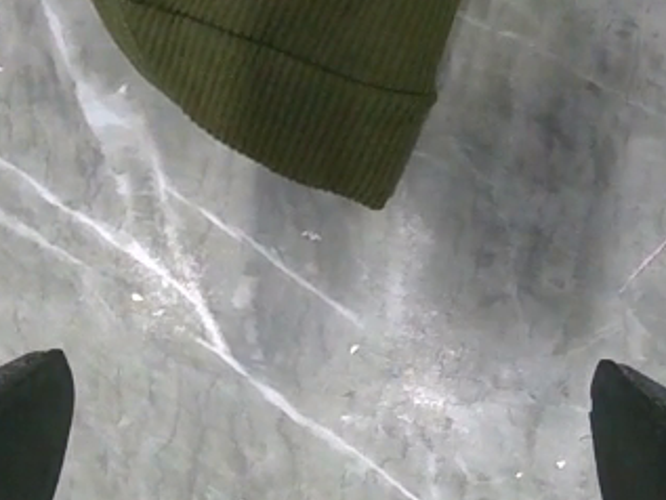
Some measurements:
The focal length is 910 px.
Please tell me the depth of the point at (181, 372) as seen from the camera. Tell me briefly.
Answer: Around 23.6 centimeters.
distance the point at (425, 87) and the point at (536, 414)
Tell me briefly.
Answer: They're about 8.2 centimeters apart.
how far away is the point at (267, 116) from the camera in this shot
Tell me briefly.
Answer: It's roughly 19.9 centimeters from the lens.
How far apart, point to point, are the point at (267, 116) and the point at (181, 372)? Tell me briefly.
Answer: roughly 7.5 centimeters
Give me the range from the camera to the point at (536, 414). Tell me briefly.
Answer: Maybe 21.4 centimeters.
I'd like to know the distance between the point at (240, 9) and the point at (158, 80). Tell me briefly.
Answer: Somewhere around 2.4 centimeters.
